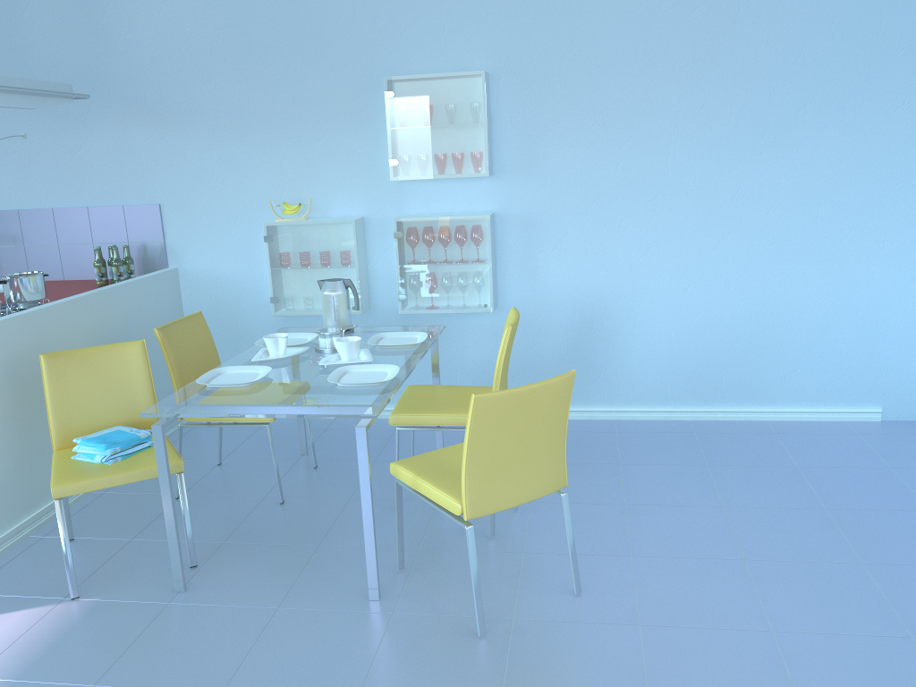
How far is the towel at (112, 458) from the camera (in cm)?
267.0
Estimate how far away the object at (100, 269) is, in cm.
383.1
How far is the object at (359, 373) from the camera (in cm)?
261.3
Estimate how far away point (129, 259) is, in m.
3.86
